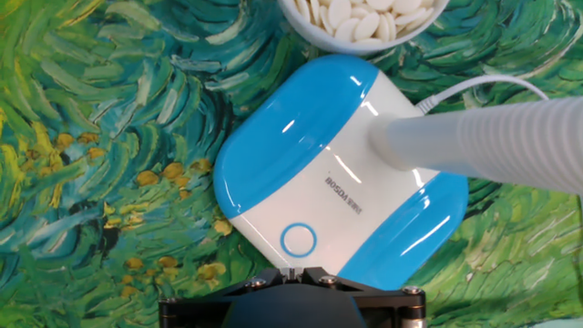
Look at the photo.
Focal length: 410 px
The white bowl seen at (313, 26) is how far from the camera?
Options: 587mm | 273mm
273mm

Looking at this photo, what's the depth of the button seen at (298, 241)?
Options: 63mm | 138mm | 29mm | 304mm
304mm

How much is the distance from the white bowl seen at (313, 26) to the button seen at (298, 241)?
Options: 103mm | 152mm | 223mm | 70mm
152mm

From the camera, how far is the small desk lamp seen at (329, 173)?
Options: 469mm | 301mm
301mm

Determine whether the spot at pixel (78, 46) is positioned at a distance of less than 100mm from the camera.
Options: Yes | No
No

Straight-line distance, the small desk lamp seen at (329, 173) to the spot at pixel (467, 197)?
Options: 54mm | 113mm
113mm

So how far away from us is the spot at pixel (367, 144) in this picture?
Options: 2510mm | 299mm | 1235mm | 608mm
299mm

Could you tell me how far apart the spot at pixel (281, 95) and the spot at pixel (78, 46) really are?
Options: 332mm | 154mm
154mm

